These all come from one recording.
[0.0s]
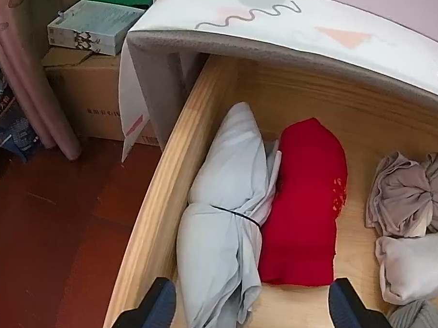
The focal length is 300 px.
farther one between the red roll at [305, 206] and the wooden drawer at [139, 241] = The red roll
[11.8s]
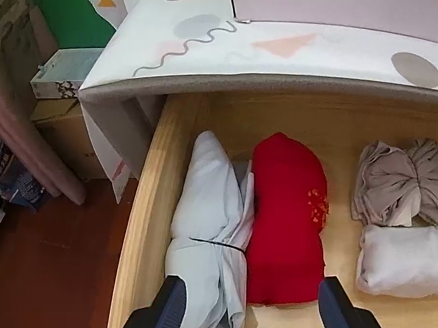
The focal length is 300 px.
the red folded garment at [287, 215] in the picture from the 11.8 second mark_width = 5.3 centimeters
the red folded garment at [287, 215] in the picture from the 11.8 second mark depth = 20.6 centimeters
